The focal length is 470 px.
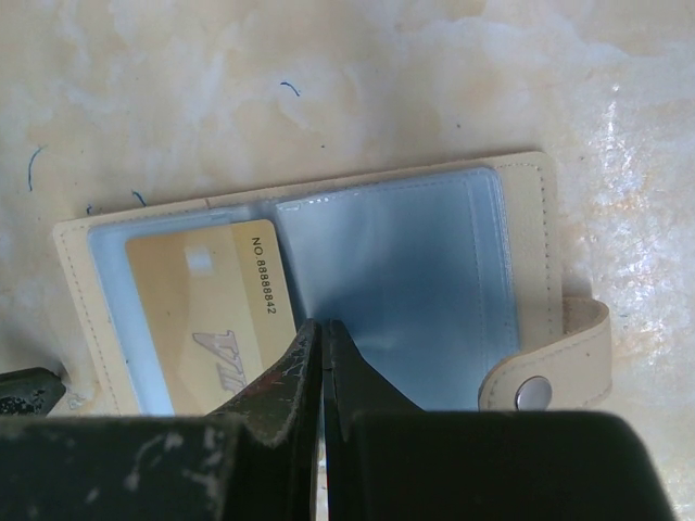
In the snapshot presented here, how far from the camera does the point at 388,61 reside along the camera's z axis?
127mm

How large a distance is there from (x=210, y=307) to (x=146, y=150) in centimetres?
5.7

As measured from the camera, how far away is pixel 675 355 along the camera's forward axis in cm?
12.8

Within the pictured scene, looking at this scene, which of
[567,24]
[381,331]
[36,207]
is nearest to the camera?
[567,24]

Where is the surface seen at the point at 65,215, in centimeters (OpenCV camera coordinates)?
(-10.6, -1.7, 17.4)

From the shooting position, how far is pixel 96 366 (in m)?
0.191

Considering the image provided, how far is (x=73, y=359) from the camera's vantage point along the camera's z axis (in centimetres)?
19.5

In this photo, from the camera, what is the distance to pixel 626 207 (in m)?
0.121

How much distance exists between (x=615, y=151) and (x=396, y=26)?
0.064 metres

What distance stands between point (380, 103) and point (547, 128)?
4.4 centimetres

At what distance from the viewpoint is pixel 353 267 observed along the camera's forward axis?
0.457ft

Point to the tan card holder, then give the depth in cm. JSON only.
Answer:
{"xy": [532, 233], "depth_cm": 12.5}

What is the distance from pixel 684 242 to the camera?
0.393 feet

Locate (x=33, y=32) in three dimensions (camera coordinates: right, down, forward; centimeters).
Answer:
(-10.6, -7.7, 15.5)

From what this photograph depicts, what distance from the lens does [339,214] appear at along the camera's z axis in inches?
5.40

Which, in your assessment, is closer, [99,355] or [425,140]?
[425,140]

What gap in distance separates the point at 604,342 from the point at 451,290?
4.0 centimetres

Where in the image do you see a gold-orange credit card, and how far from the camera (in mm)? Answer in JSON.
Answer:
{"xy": [203, 293], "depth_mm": 153}
